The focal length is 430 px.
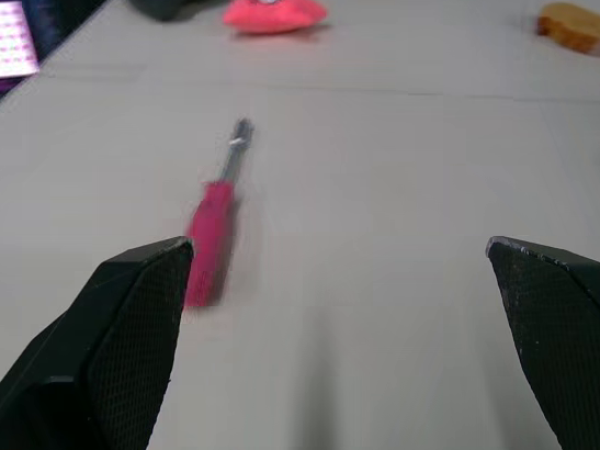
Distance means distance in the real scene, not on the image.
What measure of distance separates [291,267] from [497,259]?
140 mm

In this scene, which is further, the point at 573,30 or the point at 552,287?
the point at 573,30

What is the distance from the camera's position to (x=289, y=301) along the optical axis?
213mm

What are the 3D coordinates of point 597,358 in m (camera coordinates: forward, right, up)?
(0.065, 0.046, -0.020)

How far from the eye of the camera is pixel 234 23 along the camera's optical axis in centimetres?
44.6

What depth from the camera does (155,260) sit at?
0.259 ft

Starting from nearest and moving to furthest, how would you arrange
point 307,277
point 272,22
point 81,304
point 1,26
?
point 81,304
point 307,277
point 272,22
point 1,26

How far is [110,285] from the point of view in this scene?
69mm

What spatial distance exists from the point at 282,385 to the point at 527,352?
0.385 ft

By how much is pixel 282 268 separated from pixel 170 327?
0.143 metres

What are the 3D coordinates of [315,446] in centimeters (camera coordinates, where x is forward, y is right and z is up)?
(16.4, 0.6, -8.4)

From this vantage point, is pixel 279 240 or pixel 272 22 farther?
pixel 272 22

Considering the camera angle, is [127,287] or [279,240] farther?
[279,240]

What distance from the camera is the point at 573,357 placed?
7.1cm

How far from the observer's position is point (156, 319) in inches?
3.07

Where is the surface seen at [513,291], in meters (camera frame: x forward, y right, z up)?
(0.092, 0.046, -0.014)

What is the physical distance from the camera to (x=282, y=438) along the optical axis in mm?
165

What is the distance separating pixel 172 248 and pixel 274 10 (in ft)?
1.370

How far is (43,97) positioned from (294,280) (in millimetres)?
293

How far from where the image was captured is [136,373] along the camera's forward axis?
70 millimetres

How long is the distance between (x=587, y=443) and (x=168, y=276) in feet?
0.253

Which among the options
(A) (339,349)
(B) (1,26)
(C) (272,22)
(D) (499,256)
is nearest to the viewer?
(D) (499,256)

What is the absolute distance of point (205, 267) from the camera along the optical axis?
0.713 feet
